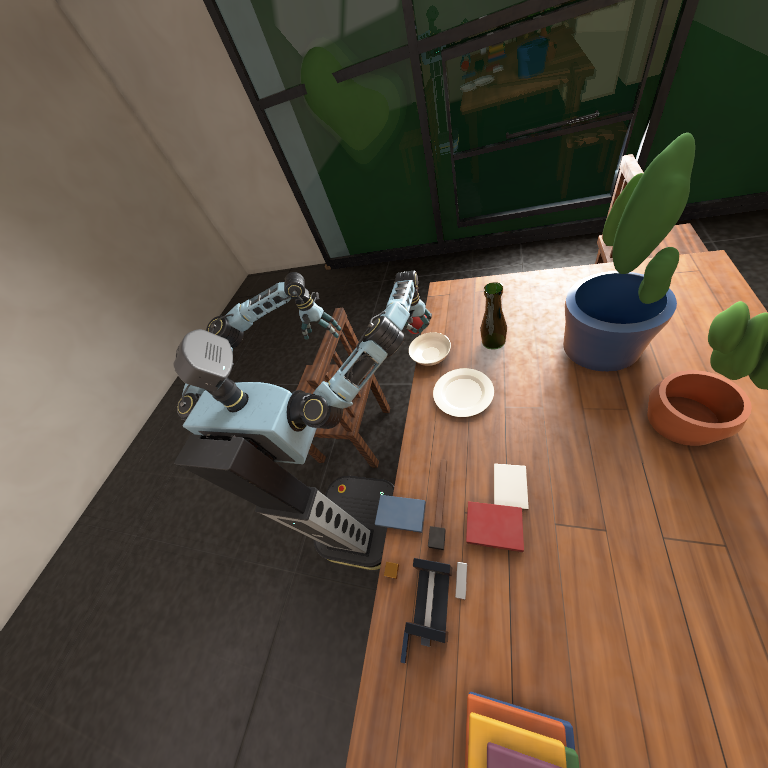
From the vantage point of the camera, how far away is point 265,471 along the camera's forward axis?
0.885 metres

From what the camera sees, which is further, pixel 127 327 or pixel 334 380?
pixel 127 327

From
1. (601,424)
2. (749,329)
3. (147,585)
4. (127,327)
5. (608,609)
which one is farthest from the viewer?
(127,327)

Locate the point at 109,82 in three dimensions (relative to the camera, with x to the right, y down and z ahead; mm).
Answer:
(-2390, -2625, 2742)

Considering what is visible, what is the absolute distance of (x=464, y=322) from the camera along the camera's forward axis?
4.998 ft

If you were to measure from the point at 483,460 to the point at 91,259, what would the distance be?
11.216 feet

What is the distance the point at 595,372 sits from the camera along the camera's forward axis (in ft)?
3.889

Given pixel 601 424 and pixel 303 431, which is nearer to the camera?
pixel 303 431

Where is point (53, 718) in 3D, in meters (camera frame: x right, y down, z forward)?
(-1.812, 1.834, 1.727)

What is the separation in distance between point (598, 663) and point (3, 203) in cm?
389.3

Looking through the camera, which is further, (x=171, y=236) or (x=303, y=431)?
(x=171, y=236)

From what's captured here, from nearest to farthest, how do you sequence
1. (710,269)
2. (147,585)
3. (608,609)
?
(608,609) < (710,269) < (147,585)

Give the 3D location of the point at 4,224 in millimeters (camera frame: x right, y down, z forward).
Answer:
(-2591, -1089, 2150)

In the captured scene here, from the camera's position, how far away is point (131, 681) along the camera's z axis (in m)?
1.730

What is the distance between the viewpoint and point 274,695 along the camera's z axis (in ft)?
5.002

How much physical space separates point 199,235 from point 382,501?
385.9cm

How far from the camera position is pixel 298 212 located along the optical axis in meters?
3.421

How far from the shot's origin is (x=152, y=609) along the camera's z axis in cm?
193.3

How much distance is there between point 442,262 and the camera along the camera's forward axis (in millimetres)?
3236

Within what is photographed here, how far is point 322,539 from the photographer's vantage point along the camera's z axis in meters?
1.399

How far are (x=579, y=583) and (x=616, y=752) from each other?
303mm

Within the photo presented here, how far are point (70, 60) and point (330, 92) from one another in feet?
6.932

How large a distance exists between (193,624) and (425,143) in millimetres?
3675
